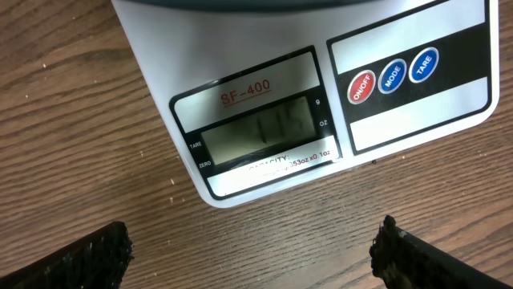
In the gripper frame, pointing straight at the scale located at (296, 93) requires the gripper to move up.
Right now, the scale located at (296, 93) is 6.3 cm from the gripper tips.
